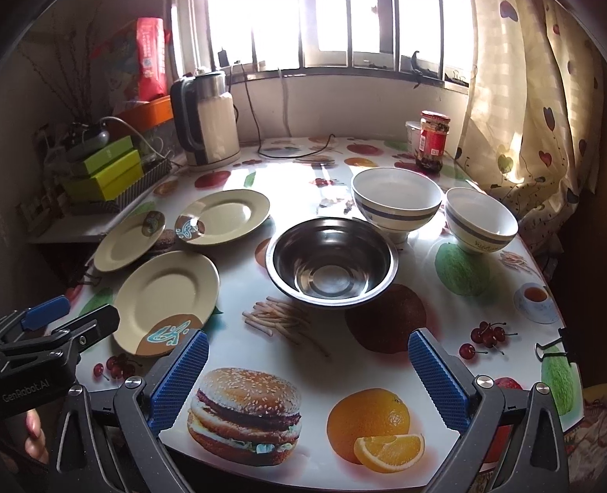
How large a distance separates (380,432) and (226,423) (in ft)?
0.392

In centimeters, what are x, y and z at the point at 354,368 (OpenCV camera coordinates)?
(4.2, 10.1, 18.0)

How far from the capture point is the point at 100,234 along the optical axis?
0.378m

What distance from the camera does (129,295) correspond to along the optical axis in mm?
241

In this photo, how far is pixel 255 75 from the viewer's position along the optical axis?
0.589m

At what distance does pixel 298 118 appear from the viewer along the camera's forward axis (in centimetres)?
66.5

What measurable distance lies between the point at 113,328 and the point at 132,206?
476 millimetres

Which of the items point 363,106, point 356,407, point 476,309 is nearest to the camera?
point 356,407

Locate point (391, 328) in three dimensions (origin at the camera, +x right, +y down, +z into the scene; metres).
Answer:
(0.082, 0.076, 0.205)

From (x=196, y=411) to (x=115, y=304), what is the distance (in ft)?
0.563

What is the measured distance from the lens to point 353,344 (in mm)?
197

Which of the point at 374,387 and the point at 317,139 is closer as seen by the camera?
the point at 374,387

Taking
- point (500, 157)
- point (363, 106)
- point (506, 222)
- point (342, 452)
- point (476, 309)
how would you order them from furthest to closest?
point (363, 106) > point (500, 157) > point (506, 222) > point (476, 309) > point (342, 452)

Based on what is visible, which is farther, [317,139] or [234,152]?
[317,139]

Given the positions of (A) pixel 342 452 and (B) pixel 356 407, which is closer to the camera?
(A) pixel 342 452

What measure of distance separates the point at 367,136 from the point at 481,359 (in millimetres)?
674

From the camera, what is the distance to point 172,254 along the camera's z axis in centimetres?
28.4

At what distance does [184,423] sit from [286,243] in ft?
0.676

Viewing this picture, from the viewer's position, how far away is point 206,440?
5.22 inches

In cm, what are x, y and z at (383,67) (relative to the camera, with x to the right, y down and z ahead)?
(23.8, -54.6, 55.1)

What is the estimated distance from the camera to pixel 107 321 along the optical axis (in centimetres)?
11.0

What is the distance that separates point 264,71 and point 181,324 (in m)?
0.711

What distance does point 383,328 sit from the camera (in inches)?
8.13
